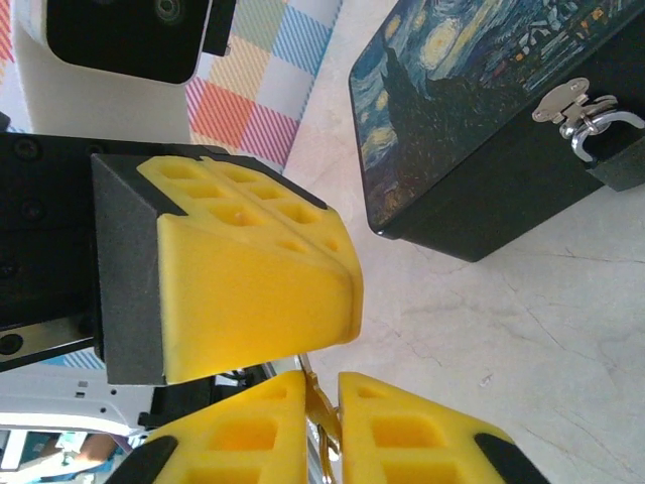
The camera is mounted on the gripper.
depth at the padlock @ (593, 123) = 169 mm.
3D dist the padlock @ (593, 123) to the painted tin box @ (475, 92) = 54 mm.
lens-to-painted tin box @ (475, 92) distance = 196 mm.
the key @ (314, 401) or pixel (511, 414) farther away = Pixel (511, 414).
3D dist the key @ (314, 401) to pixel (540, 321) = 189 mm.
